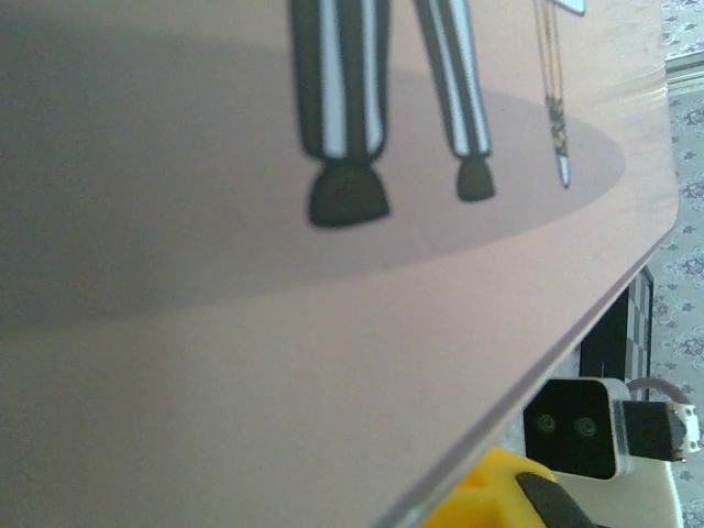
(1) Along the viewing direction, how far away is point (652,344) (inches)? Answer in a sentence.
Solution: The estimated depth of point (652,344) from the camera is 25.0 inches.
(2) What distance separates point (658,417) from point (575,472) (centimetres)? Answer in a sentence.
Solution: The actual distance between point (658,417) and point (575,472) is close to 4.1 centimetres.
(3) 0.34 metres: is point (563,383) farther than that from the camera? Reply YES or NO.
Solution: NO
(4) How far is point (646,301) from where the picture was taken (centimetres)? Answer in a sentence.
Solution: The distance from the camera to point (646,301) is 52.1 centimetres.
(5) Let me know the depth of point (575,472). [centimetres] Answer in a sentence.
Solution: In this image, the depth of point (575,472) is roughly 18.5 centimetres.
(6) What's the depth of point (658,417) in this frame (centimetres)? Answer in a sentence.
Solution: From the viewpoint of this photo, point (658,417) is 17.5 centimetres away.
